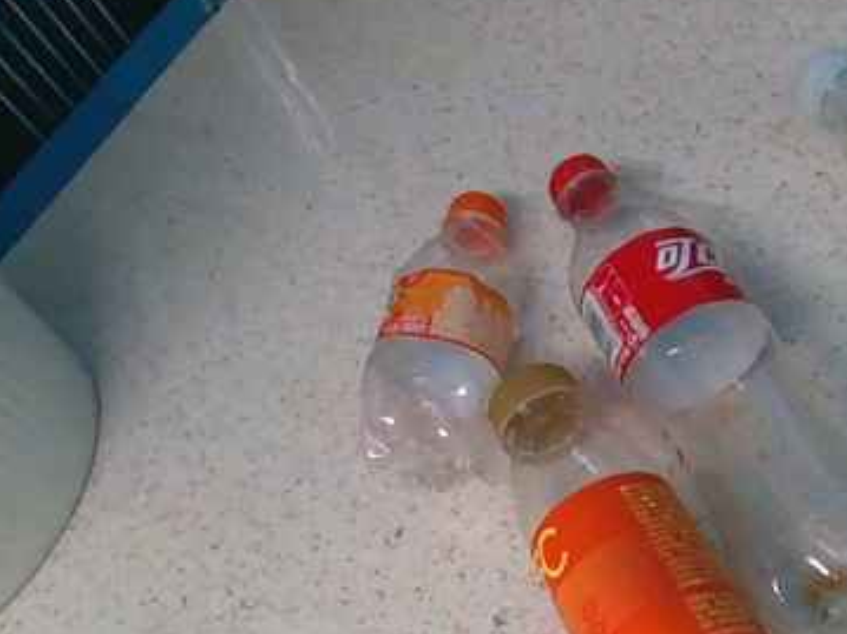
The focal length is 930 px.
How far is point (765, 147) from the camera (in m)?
0.458
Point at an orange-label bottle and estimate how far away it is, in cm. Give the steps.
Pixel: (652, 604)
Edge pixels: (567, 628), (711, 546)
Size in pixels = sqrt((711 - 567)**2 + (628 - 546)**2) = 166 px
Real size ~ 5.5 cm
Distance from the camera = focal length * real size / size in pixels = 930 * 5.5 / 166 = 30.8 cm
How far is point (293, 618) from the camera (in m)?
0.395
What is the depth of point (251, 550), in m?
0.422
